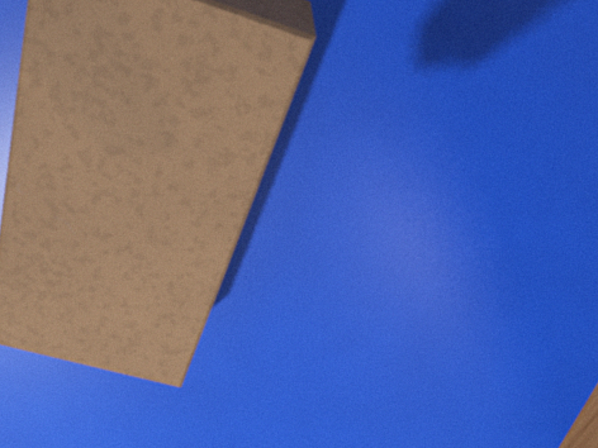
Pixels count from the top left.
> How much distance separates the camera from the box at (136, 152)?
0.132 meters
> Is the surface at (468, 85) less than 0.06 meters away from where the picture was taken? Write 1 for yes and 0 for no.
0
